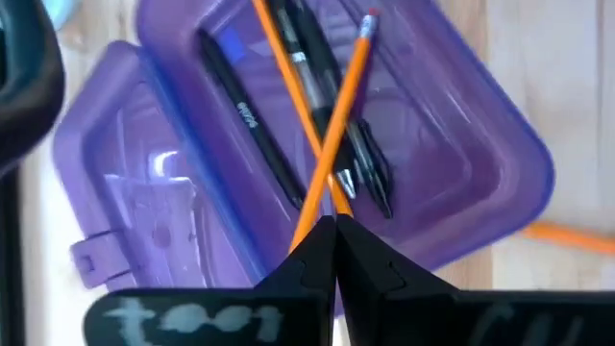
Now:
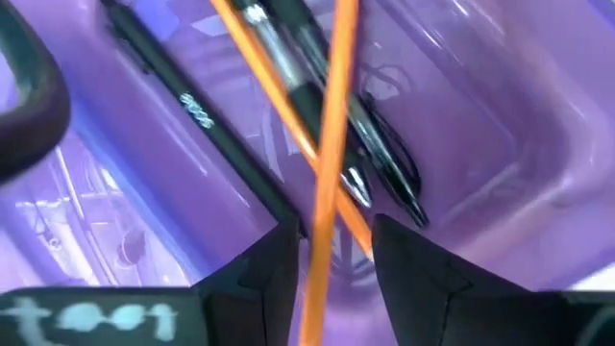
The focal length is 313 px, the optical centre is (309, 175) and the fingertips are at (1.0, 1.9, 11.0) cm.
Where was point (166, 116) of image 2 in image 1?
[227, 117]
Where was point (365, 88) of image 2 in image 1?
[363, 117]
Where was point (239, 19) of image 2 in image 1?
[287, 59]
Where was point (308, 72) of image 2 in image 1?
[327, 100]
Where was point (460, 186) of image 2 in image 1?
[422, 192]
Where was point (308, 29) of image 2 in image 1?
[331, 72]
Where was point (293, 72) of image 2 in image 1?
[317, 99]
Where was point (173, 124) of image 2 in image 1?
[229, 122]
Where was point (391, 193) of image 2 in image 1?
[370, 190]
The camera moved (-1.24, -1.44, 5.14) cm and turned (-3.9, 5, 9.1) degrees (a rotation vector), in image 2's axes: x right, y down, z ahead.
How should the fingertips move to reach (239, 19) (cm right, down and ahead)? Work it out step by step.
In image 1: (287, 59)
Lens distortion: small
Without the rotation = (287, 59) rotated by (3.9, -5, -9.1) degrees = (238, 40)
Parallax in y = 40 - 19 = 21 px
Pixels from centre = 40 - 175 = -135 px
Depth = (focal length * move down - pixels from centre * move ahead) / parallax = (313 * (-1.44) - (-135) * 5.14) / 21 = (-450.72 - (-693.9)) / 21 = 243.18 / 21 = 11.6 cm
Right of the camera = (x - centre x) * depth / focal length = (239 - 309) * 11.6 / 313 = -2.6 cm
Down from the camera = (y - centre y) * depth / focal length = (19 - 175) * 11.6 / 313 = -5.8 cm
From the fingertips = (right, down, depth) - fingertips = (-2.6, -5.8, 11.6) - (1.0, 1.9, 11.0) = (-3.6, -7.7, 0.6) cm
Is that point where the fingertips would close? no
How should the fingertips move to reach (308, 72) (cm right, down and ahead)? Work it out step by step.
In image 1: (327, 100)
Lens distortion: small
Without the rotation = (327, 100) rotated by (3.9, -5, -9.1) degrees = (286, 77)
Parallax in x = 286 - 308 = -22 px
Pixels from centre = 286 - 309 = -23 px
Depth = (focal length * move right - pixels from centre * move ahead) / parallax = (313 * (-1.24) - (-23) * 5.14) / (-22) = (-388.12 - (-118.22)) / (-22) = -269.9 / (-22) = 12.3 cm
Right of the camera = (x - centre x) * depth / focal length = (308 - 309) * 12.3 / 313 = 0.0 cm
Down from the camera = (y - centre y) * depth / focal length = (72 - 175) * 12.3 / 313 = -4.0 cm
From the fingertips = (right, down, depth) - fingertips = (0.0, -4.0, 12.3) - (1.0, 1.9, 11.0) = (-1.0, -5.9, 1.3) cm
Is that point where the fingertips would close? no
